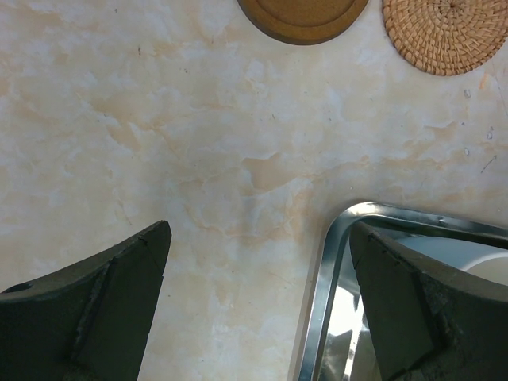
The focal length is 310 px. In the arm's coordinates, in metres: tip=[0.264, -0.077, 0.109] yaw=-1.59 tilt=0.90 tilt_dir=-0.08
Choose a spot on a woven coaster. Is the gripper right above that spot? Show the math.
Woven coaster: at (445, 37)
Spot straight below the gripper: (252, 219)
Offset right in the picture ≈ 0.154 m
Offset up in the picture ≈ 0.143 m
Picture right, in the arm's axes = (cos(yaw), sin(yaw)) = (cos(-1.59), sin(-1.59)) = (-0.019, -1.000)
Picture up, in the arm's axes = (-sin(yaw), cos(yaw)) = (1.000, -0.019)
Move = offset right × picture right + offset up × picture up = 0.154 × (-0.019, -1.000) + 0.143 × (1.000, -0.019) = (0.140, -0.157) m
New position = tip + move = (0.264, -0.077) + (0.140, -0.157) = (0.404, -0.234) m
Length of the move = √(0.140² + (-0.157)²) = 0.210 m
Lined up (within 0.02 m)? 0.210 ≥ 0.02, so no
